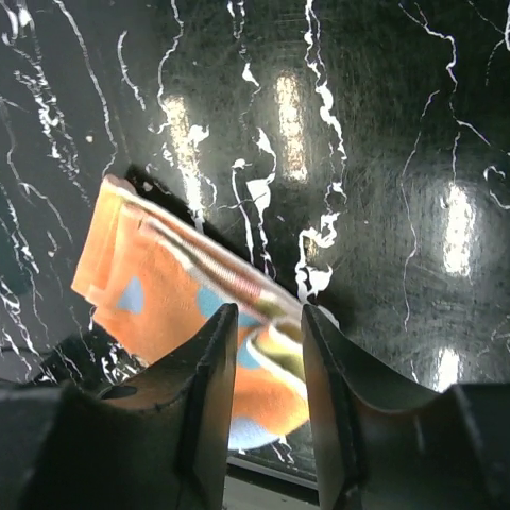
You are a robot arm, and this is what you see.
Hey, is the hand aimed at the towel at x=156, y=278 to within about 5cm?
no

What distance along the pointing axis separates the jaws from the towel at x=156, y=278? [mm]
80mm

